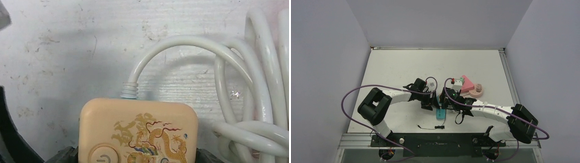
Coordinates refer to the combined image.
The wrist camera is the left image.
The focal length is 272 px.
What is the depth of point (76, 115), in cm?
25.3
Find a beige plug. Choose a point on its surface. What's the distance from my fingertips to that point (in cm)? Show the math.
Where the fingertips would meet: pixel (135, 152), depth ≈ 14.9 cm
Beige plug: pixel (137, 157), depth ≈ 12.3 cm
Ahead = object depth - fingertip depth = 12.3 - 14.9 = -2.6 cm
Right of the fingertips ≈ 0.2 cm
Down from the fingertips ≈ -0.1 cm
Straight-line distance = √(ahead² + right² + down²) = √((-2.6)² + 0.2² + (-0.1)²) = 2.6 cm
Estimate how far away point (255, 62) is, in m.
0.149
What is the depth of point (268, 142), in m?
0.139
